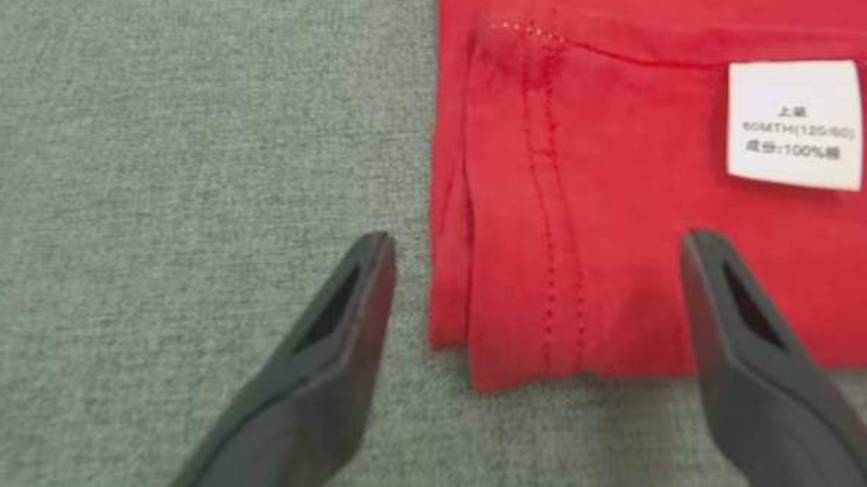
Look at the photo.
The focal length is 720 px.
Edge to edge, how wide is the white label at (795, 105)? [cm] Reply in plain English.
The width across the white label at (795, 105) works out to 2.5 cm.
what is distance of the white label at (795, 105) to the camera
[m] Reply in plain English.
The camera is separated from the white label at (795, 105) by 0.141 m.
